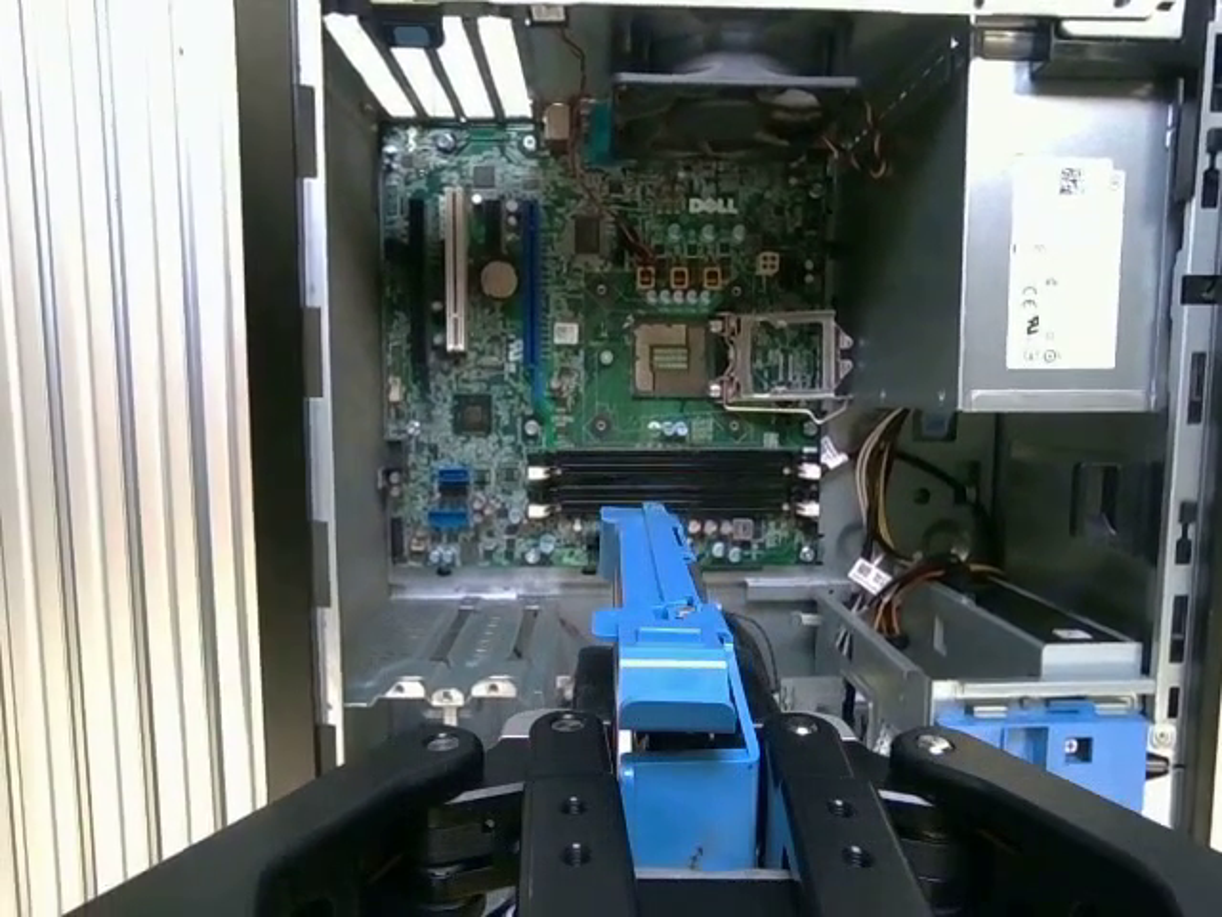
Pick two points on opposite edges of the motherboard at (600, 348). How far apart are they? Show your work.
Physical size: about 24.6 cm
Edges: (384, 348), (837, 348)
Size in pixels = 837 - 384 = 453 px
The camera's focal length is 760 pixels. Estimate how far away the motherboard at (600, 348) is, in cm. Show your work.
Depth = focal length * physical size / size in pixels = 760 * 24.6 / 453 = 41.3 cm
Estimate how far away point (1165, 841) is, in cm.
8.6
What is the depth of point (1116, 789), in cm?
28.9
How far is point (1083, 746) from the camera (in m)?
0.29
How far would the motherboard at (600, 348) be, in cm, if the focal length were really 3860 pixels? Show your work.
Depth = focal length * physical size / size in pixels = 3860 * 24.6 / 453 = 209.6 cm
